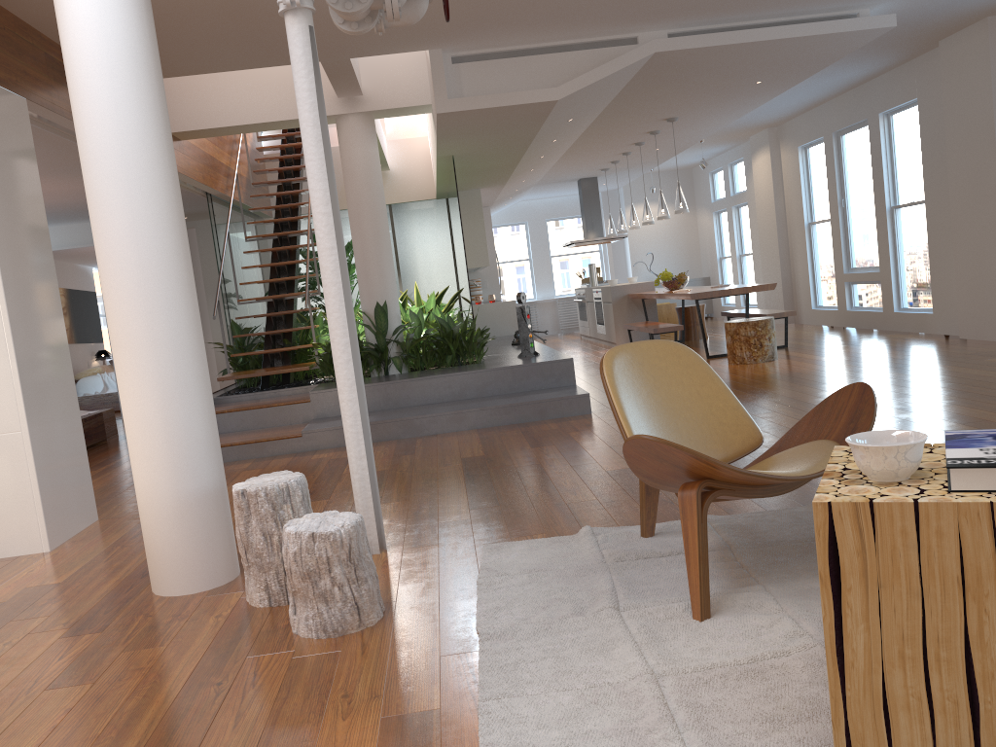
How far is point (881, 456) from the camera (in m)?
1.685
